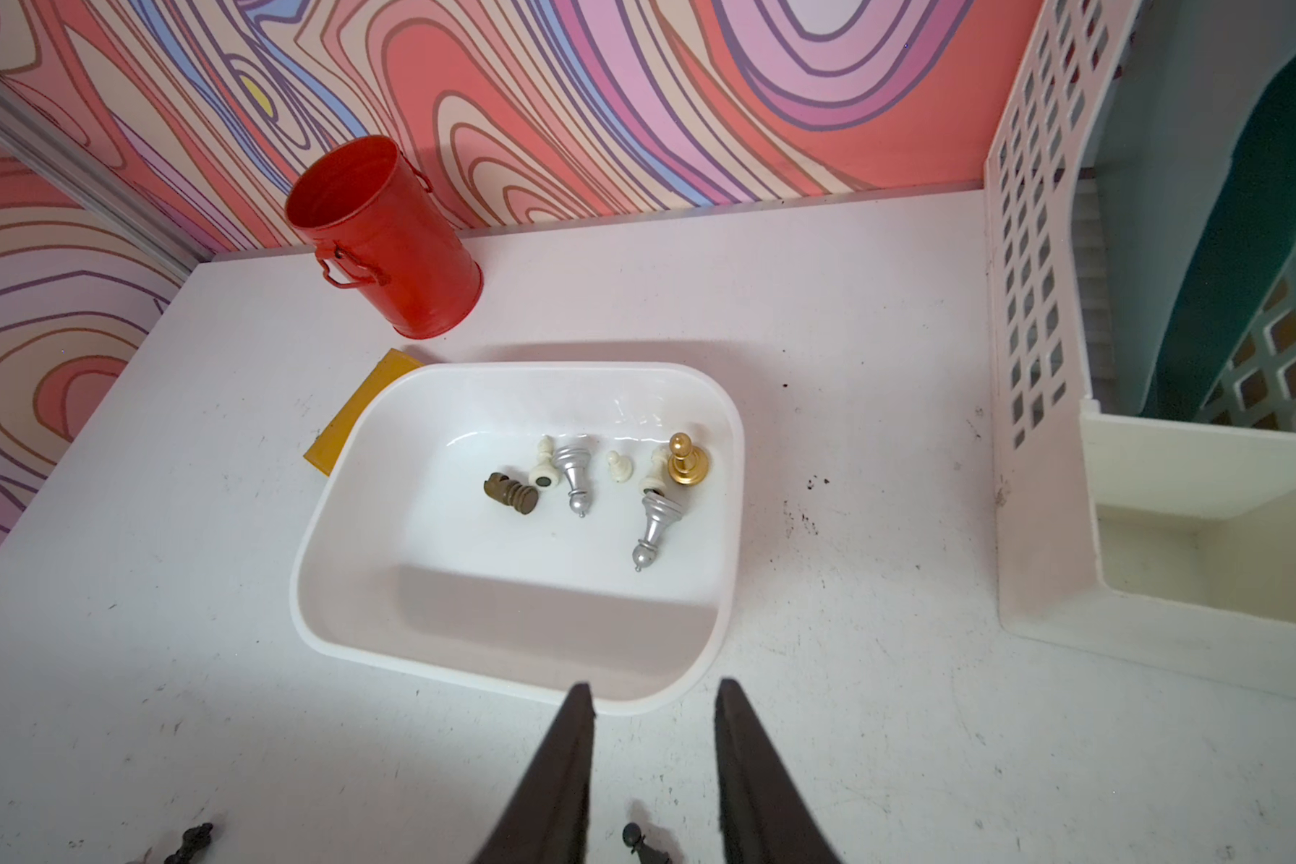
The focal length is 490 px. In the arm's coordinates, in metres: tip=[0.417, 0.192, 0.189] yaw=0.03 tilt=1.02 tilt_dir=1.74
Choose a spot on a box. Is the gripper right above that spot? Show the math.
Box: pixel (326, 520)
Spot straight below the gripper: (734, 727)
Error right in the picture ≈ -0.238 m
Error up in the picture ≈ 0.100 m
Picture right, in the arm's axes = (cos(yaw), sin(yaw)) = (cos(0.03), sin(0.03)) = (1.000, 0.030)
Picture up, in the arm's axes = (-sin(yaw), cos(yaw)) = (-0.030, 1.000)
Move = error right · picture right + error up · picture up = -0.238 · (1.000, 0.030) + 0.100 · (-0.030, 1.000) = (-0.241, 0.093) m
Target = tip + move = (0.417, 0.192) + (-0.241, 0.093) = (0.176, 0.285) m
Distance to move = √((-0.241)² + 0.093²) = 0.258 m
Lined up (within 0.02 m)? 0.258 ≥ 0.02, so no
